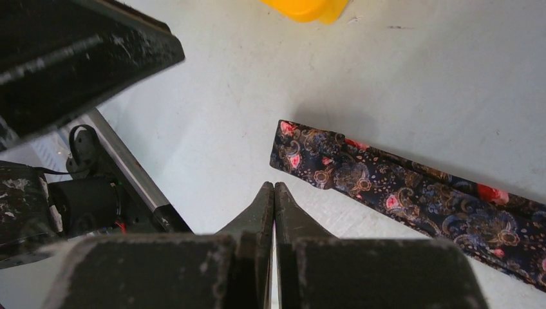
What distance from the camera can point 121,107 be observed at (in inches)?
13.02

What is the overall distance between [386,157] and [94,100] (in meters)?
0.178

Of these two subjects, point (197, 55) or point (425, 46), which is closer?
point (425, 46)

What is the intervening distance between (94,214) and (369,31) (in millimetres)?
317

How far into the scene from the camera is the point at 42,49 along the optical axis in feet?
0.345

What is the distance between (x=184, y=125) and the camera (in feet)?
0.940

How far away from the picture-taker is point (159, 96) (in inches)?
11.84

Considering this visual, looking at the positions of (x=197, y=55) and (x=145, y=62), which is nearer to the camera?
(x=145, y=62)

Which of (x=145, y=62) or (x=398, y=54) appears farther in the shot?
(x=398, y=54)

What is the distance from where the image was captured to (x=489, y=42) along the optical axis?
0.169 m

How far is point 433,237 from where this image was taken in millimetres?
182

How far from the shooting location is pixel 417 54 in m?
0.187

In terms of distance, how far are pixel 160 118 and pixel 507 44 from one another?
0.300 meters

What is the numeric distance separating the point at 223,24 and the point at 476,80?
21.0cm

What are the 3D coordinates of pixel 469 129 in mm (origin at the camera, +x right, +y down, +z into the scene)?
(125, -17, 177)

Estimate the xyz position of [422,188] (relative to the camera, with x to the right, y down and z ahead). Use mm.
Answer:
(97, 22, 181)

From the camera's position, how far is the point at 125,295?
0.030 m

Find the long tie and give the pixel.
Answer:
(399,193)
